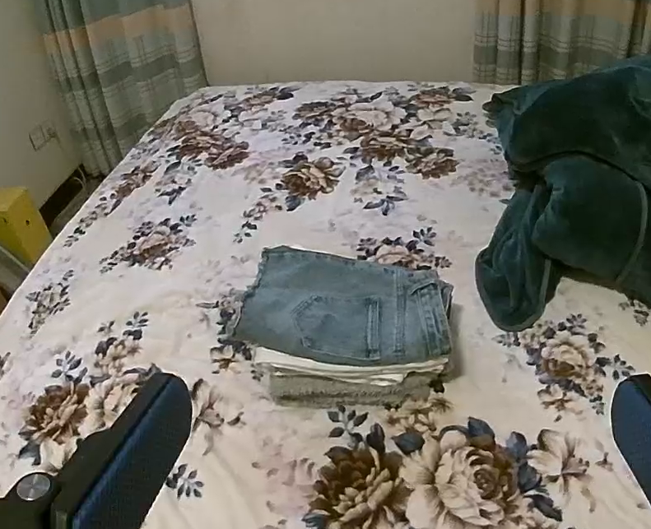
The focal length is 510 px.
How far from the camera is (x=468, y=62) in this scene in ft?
5.669

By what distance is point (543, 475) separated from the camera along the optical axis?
0.647 meters

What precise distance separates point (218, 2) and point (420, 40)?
0.832 metres

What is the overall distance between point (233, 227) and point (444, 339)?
0.630 m

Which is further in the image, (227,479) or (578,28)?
(578,28)

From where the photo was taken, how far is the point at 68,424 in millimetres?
807

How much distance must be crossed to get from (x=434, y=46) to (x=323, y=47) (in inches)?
16.99

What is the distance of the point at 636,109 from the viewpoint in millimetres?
771

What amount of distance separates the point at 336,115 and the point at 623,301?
1.001m

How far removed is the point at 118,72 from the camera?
6.621 ft

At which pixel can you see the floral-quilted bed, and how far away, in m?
[470,505], 0.637 m

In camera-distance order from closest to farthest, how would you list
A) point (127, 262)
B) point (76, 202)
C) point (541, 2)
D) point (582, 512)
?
point (582, 512) < point (127, 262) < point (541, 2) < point (76, 202)

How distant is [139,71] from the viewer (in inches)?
77.43

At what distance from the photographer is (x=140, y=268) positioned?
1.098 m

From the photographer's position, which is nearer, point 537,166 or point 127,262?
point 537,166

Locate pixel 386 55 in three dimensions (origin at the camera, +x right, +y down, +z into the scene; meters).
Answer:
(0.217, -0.793, 1.796)

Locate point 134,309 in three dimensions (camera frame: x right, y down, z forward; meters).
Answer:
(-0.402, 0.097, 1.005)

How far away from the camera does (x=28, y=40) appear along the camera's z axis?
6.197ft
